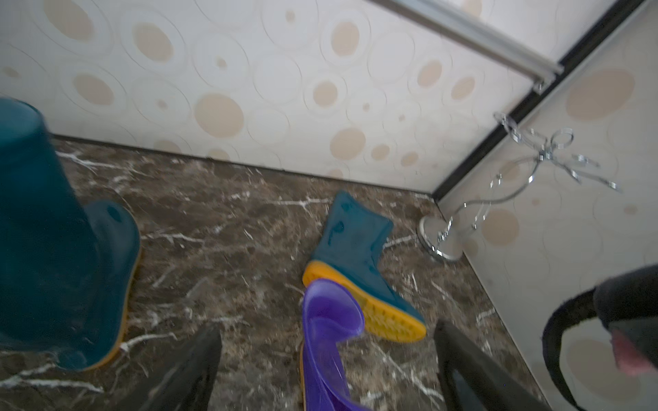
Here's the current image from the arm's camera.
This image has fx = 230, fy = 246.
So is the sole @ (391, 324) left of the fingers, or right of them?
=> Right
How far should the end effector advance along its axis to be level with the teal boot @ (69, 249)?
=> 13.5 centimeters
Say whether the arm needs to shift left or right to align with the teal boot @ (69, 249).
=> Left
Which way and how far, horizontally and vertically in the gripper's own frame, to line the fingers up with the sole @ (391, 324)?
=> Right: 11.6 centimeters / down: 27.4 centimeters
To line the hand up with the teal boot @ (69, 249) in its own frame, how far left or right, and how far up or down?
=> Left: 27.2 centimeters / down: 6.1 centimeters
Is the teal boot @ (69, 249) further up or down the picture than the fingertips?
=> Up
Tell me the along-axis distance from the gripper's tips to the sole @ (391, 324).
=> 21.3 centimeters
